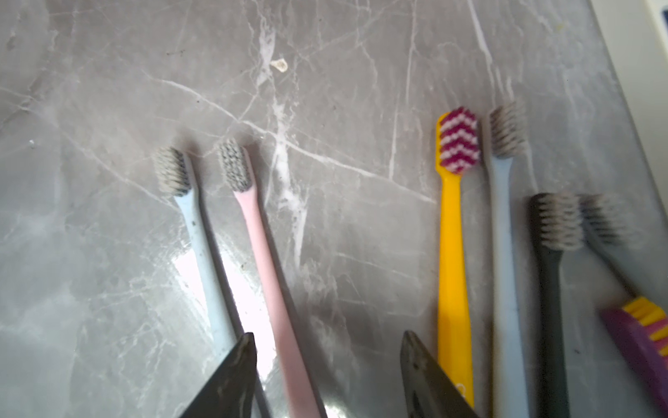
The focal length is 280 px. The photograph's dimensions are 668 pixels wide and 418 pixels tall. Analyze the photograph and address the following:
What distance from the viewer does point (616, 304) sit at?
0.113 meters

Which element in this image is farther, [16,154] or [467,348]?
[16,154]

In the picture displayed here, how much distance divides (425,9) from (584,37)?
0.228 feet

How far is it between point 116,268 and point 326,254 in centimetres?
9.5

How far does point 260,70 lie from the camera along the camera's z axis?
0.126m

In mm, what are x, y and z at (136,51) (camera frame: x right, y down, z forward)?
(-97, -72, 130)

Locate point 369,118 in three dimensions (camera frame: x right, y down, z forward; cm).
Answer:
(1.5, -3.8, 12.2)

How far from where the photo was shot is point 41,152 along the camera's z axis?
13.0 cm

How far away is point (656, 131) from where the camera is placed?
109 mm

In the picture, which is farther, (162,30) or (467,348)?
(162,30)

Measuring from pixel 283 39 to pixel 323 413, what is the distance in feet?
0.500

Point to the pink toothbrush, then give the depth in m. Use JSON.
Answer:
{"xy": [272, 290], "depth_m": 0.118}

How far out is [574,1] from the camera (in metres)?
0.120

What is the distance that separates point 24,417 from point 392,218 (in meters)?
0.178

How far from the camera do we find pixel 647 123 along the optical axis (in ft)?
0.363

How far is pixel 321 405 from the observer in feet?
0.384

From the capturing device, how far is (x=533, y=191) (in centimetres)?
11.7

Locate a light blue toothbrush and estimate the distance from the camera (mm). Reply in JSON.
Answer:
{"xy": [202, 255], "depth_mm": 121}
